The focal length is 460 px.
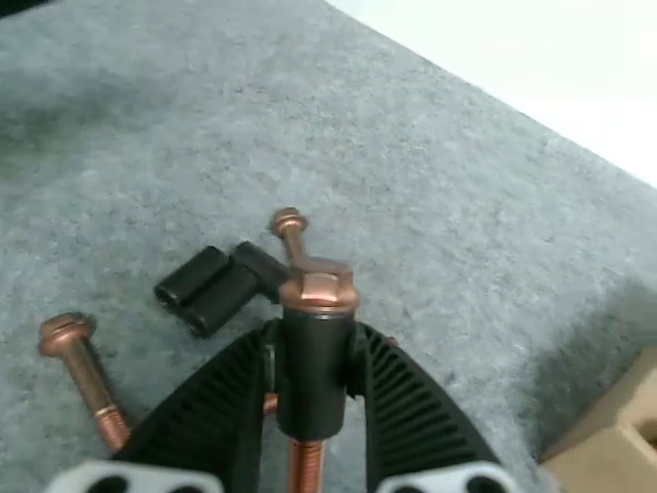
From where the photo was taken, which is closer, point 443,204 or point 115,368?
point 115,368

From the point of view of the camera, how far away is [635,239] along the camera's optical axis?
33.8 centimetres

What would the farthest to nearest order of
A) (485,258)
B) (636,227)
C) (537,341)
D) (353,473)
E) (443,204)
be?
(636,227), (443,204), (485,258), (537,341), (353,473)

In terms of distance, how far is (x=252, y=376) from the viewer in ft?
0.335

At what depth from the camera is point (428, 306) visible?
0.250 metres

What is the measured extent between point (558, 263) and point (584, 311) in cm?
3.7

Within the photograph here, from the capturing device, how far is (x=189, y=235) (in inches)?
9.67

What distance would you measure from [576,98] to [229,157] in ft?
0.998

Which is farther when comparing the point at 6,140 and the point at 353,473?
the point at 6,140

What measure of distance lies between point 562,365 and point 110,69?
34.6 centimetres

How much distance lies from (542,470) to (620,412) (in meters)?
0.047

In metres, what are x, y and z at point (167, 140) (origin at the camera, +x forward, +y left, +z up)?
(0.292, 0.109, 0.067)

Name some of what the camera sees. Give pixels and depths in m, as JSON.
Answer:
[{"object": "copper bolt", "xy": [319, 288], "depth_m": 0.118}, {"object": "black sleeve", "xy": [311, 382], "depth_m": 0.119}]

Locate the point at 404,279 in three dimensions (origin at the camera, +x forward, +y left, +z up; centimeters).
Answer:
(25.9, -3.6, -1.8)

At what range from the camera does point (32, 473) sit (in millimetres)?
160

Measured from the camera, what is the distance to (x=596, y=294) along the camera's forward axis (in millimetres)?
289

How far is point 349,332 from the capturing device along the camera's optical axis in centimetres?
12.3

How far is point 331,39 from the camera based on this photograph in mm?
443
